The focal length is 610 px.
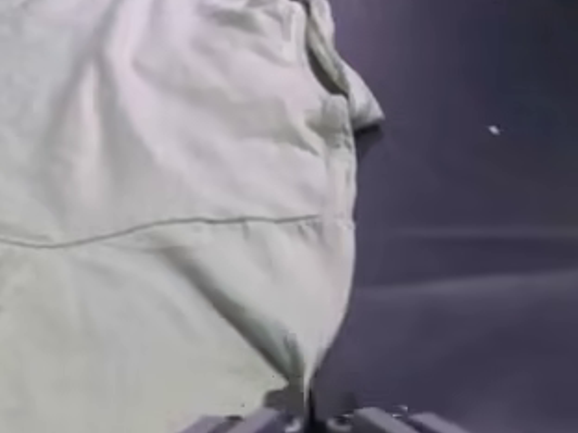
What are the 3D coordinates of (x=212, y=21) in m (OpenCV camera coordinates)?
(-0.059, -0.148, 0.472)

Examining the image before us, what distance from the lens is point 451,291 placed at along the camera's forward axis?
0.273 meters

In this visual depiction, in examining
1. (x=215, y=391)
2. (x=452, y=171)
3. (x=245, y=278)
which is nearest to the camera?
(x=215, y=391)

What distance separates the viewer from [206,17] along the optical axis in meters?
0.477

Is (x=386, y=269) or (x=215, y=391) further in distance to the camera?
(x=386, y=269)

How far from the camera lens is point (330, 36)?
0.441m

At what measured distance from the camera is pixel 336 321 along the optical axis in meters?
0.253

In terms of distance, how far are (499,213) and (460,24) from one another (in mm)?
238

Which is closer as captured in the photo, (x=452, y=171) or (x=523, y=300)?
(x=523, y=300)

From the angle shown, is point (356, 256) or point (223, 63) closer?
point (356, 256)

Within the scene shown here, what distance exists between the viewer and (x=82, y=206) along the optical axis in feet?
0.998

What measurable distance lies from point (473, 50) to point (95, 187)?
0.974ft

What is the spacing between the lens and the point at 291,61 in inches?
16.39

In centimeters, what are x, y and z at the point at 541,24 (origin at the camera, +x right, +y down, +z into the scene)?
(20.2, -15.3, 50.0)

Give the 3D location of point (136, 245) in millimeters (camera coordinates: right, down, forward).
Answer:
(-71, 13, 281)

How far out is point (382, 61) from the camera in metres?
0.444

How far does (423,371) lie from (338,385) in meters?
0.035

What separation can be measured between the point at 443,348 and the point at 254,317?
0.257 feet

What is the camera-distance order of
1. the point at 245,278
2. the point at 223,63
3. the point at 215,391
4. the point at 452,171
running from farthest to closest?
the point at 223,63 > the point at 452,171 > the point at 245,278 > the point at 215,391

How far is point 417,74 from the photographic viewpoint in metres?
0.430

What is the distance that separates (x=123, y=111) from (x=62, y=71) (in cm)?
8.1

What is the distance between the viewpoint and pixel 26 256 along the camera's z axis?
27.2cm

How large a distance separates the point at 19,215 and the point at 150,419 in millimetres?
133
